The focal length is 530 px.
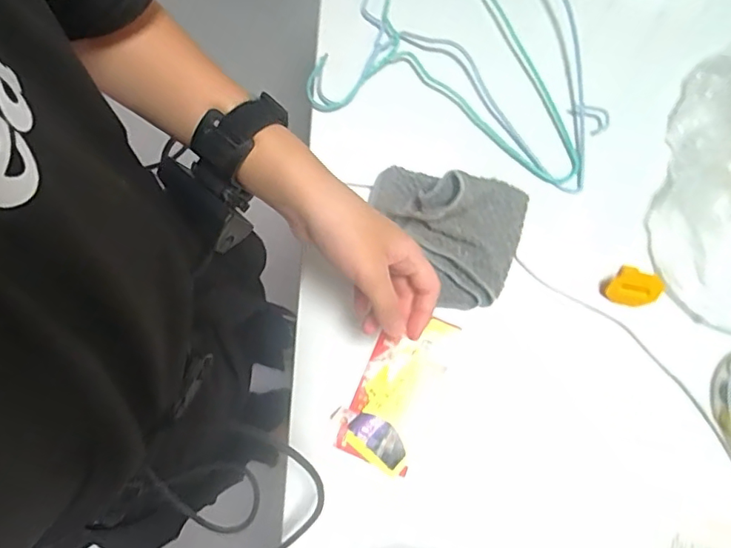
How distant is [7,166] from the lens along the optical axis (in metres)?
0.161

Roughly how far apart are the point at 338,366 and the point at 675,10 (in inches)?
20.80

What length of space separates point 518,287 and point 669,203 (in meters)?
0.164

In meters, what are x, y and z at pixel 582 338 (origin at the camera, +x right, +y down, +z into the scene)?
(0.195, 0.058, 0.479)

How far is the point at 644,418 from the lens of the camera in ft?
1.518

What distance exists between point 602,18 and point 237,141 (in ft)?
1.722

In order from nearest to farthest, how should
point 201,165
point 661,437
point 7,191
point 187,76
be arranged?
point 7,191, point 187,76, point 201,165, point 661,437

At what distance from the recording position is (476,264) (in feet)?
1.579

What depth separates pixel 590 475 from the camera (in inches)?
18.00

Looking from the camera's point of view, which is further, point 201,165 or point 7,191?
point 201,165

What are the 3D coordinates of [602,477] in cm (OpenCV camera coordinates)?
(20.3, 17.5, 45.7)

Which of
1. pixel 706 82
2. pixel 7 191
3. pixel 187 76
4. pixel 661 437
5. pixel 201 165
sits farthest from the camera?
pixel 706 82

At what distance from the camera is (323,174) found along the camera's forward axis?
13.05 inches

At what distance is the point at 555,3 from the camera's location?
21.86 inches

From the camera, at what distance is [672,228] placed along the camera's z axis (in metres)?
0.500

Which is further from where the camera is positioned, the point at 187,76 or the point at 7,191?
the point at 187,76

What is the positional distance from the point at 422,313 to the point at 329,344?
5.33 inches

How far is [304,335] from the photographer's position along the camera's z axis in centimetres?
48.2

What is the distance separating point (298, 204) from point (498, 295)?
22.9cm

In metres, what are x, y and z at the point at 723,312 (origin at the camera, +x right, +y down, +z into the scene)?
(0.322, 0.035, 0.478)

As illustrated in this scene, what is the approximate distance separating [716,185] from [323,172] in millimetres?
356

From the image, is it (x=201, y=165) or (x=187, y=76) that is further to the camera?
(x=201, y=165)

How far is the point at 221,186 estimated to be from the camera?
1.141 feet
